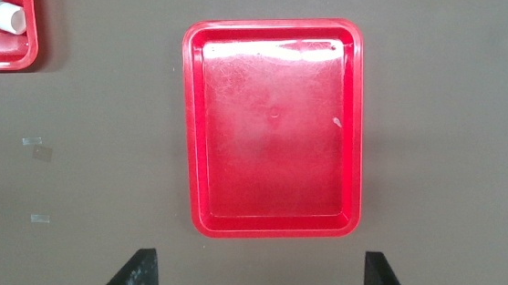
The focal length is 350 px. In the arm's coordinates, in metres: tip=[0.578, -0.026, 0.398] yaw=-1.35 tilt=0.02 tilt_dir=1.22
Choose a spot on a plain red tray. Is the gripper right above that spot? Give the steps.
Plain red tray: pixel (273, 138)
Where the gripper would land: (282, 141)
Offset right in the picture ≈ -0.015 m
Offset up in the picture ≈ 0.004 m
Picture right, in the arm's axes = (cos(yaw), sin(yaw)) = (cos(-1.35), sin(-1.35)) = (0.219, -0.976)
Picture up, in the arm's axes = (-sin(yaw), cos(yaw)) = (0.976, 0.219)
Move = offset right × picture right + offset up × picture up = -0.015 × (0.219, -0.976) + 0.004 × (0.976, 0.219) = (0.001, 0.016) m
Target = tip + move = (0.578, -0.026) + (0.001, 0.016) = (0.579, -0.010) m
Length of the move = √(0.001² + 0.016²) = 0.016 m
Lined up (within 0.02 m)? 0.016 < 0.02, so yes
